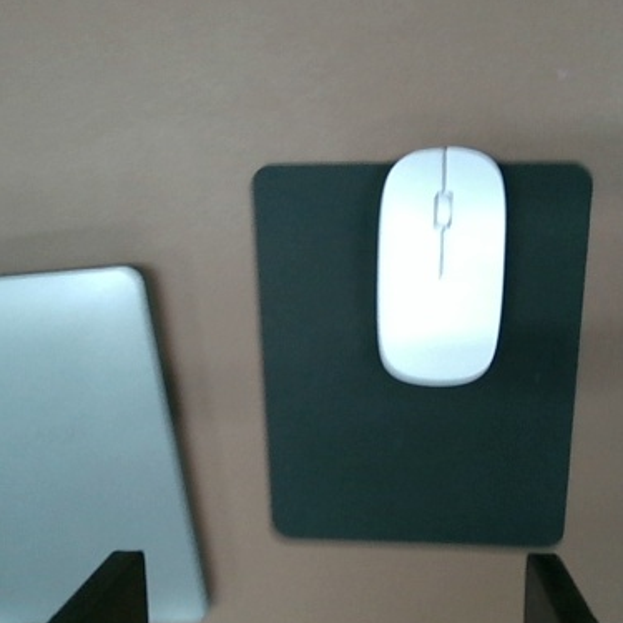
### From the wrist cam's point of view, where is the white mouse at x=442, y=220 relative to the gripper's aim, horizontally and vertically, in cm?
right by 4.1, up by 10.6

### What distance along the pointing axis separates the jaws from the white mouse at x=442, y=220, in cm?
14.1

